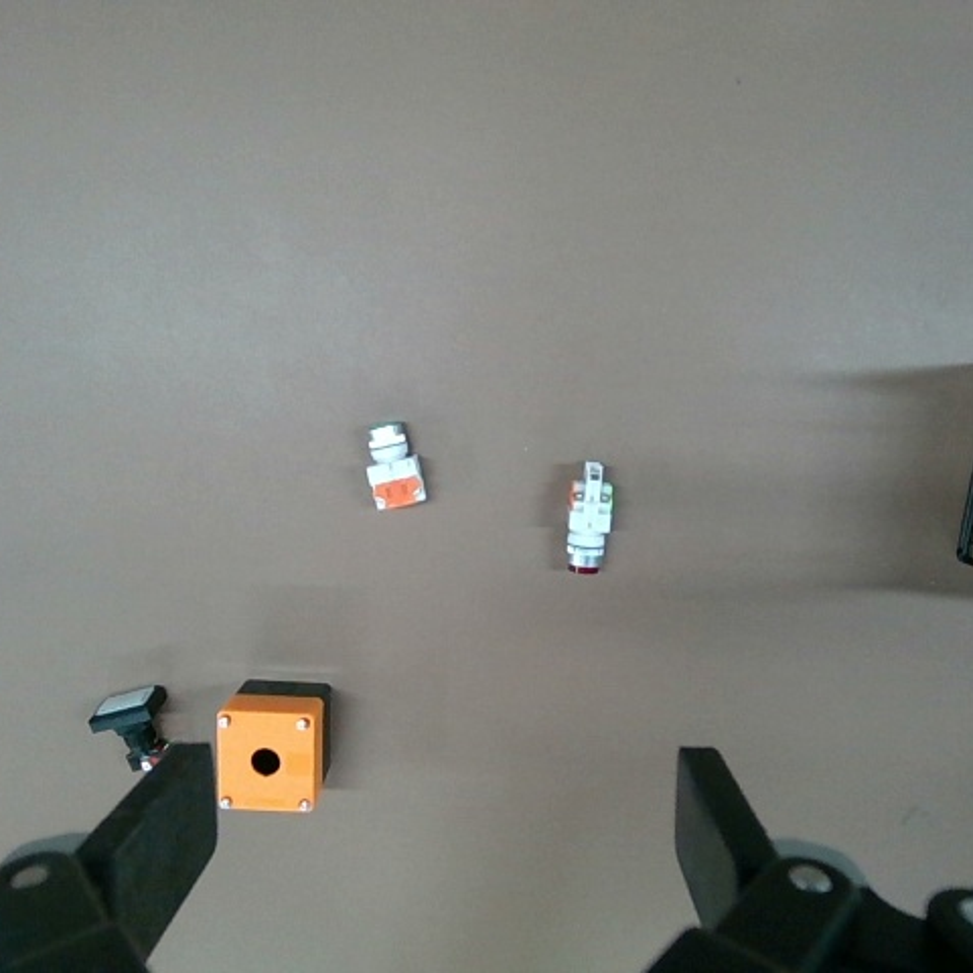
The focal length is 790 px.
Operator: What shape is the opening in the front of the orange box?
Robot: The opening is round.
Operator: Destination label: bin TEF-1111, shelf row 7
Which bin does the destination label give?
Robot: The label gives bin TEF-1111.
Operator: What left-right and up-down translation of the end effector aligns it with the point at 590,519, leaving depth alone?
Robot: right 0.080m / up 0.008m
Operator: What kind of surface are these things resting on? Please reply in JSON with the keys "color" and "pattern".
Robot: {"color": "grayish brown", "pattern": "plain"}
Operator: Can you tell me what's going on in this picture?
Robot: A few small parts that look like electrical components lie spread out on a plain surface, along with an orange and black box that has a round hole in its face. Two dark gripper fingers reach in from the bottom corners, and part of another dark object shows at the right edge.
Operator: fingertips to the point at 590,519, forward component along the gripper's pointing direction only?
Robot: 0.417m
